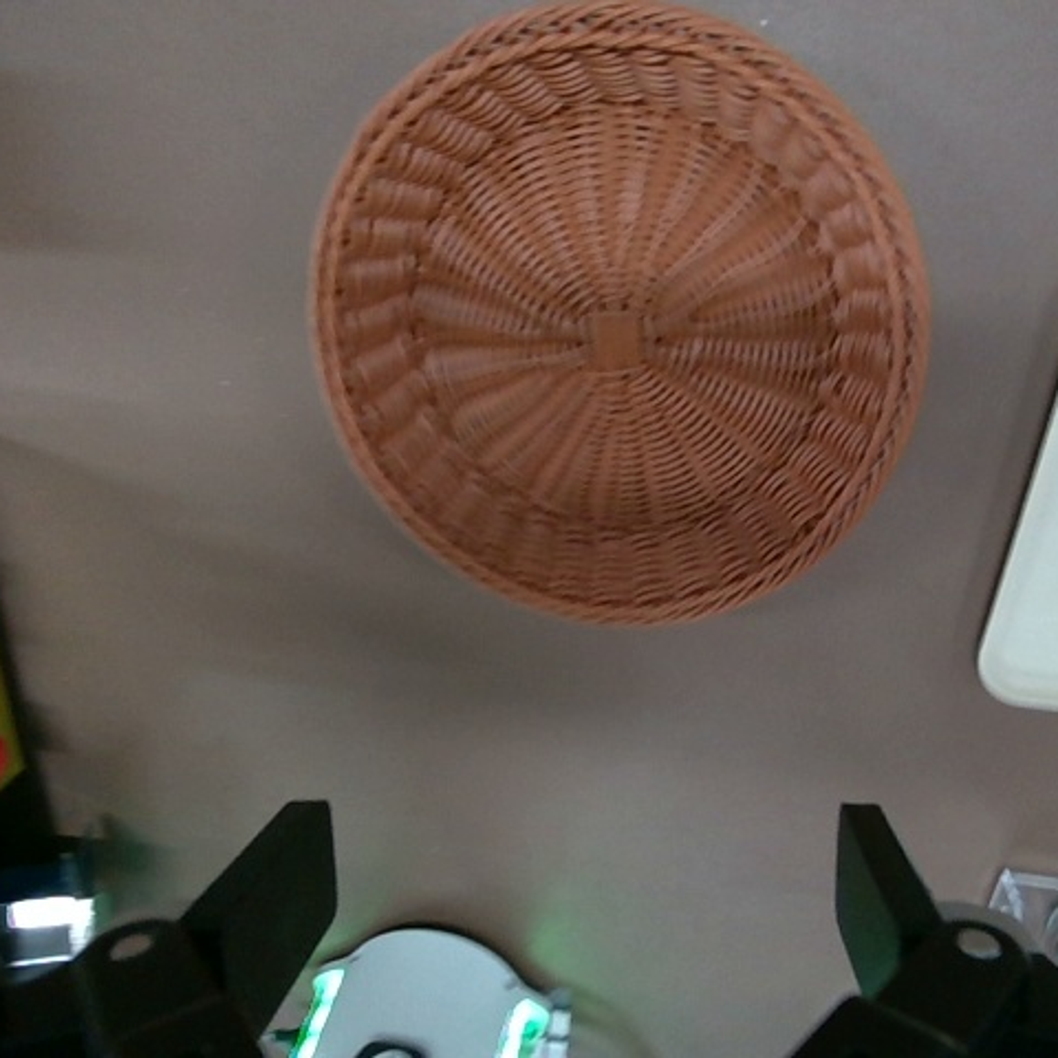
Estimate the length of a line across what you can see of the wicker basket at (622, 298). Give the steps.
Physical size ~ 28.5 cm
Opposite edges: (316, 312), (926, 312)
Size in the image = 926 - 316 = 610 px
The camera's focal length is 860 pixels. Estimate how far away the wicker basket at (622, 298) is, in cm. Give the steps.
Depth = focal length * physical size / size in the image = 860 * 28.5 / 610 = 40.2 cm
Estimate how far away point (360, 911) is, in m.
0.667
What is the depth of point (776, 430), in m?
0.458
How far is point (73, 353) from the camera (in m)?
0.487
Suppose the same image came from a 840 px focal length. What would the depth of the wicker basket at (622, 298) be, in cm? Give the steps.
Depth = focal length * physical size / size in the image = 840 * 28.5 / 610 = 39.2 cm
